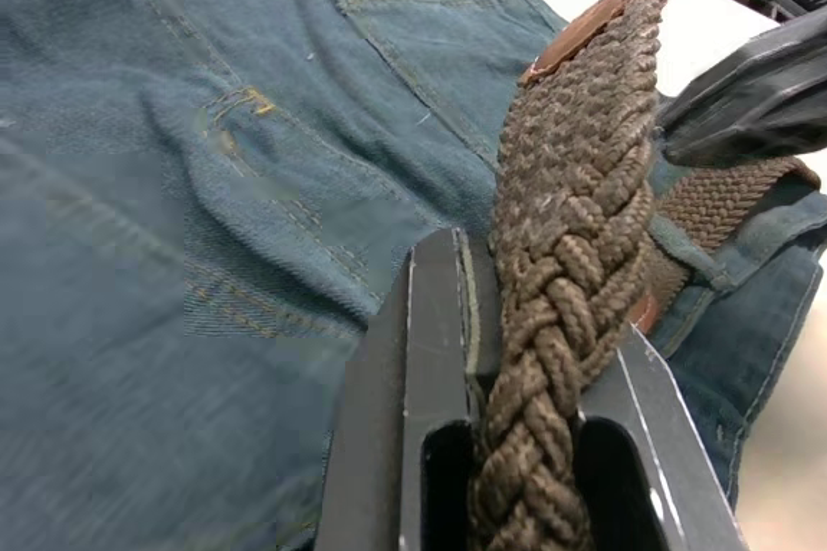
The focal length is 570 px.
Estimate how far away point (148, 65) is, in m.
0.238
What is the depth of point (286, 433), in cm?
15.2
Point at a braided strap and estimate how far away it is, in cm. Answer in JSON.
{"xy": [573, 197], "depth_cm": 6.6}
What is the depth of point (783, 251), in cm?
23.3
